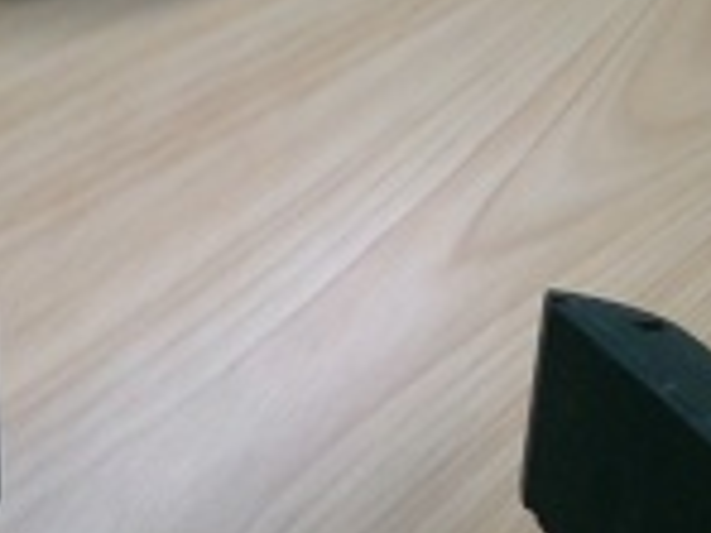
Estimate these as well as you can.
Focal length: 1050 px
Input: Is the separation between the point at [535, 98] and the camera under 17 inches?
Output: Yes.
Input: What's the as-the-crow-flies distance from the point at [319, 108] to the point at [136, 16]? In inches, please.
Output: 1.7 inches.
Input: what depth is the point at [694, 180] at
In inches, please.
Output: 7.8 inches.
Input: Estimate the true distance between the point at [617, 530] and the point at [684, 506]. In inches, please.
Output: 0.4 inches.
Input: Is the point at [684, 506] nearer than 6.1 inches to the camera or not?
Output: Yes.
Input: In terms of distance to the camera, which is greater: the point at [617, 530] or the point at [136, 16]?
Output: The point at [136, 16].
